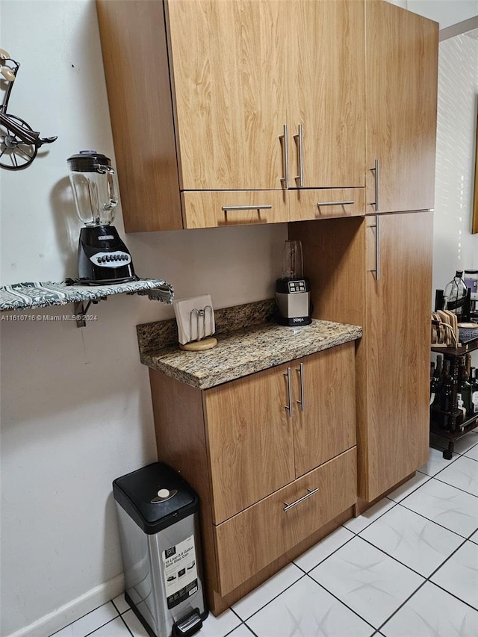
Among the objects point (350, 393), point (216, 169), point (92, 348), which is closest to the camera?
point (216, 169)

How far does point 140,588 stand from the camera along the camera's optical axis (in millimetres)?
1543

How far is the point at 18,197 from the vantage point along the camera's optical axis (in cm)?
133

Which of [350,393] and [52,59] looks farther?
[350,393]

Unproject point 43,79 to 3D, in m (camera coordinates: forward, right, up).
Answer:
(1.35, -0.61, 0.75)

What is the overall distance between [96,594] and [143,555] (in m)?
0.38

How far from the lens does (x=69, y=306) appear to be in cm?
147

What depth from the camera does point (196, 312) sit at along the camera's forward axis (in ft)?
5.44

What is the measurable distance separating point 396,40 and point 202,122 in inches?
40.3

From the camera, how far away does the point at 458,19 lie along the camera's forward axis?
2123mm

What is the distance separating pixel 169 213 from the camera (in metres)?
1.31

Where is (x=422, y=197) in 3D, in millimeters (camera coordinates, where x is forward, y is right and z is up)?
(1964, 842, 555)

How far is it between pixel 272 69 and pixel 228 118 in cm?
25

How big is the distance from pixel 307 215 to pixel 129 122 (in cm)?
68

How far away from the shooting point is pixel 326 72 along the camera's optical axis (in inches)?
60.2

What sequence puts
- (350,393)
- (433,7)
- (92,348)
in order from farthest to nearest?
(433,7) → (350,393) → (92,348)

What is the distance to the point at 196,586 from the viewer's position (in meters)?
1.52

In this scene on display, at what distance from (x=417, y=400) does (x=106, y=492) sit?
1509 millimetres

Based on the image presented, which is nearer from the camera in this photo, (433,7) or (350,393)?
(350,393)

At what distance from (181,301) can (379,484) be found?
4.18 feet

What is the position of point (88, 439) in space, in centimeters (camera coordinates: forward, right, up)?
(157, -55, -44)

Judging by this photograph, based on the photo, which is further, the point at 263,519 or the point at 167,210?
the point at 263,519

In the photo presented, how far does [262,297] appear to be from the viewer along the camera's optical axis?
2.02m
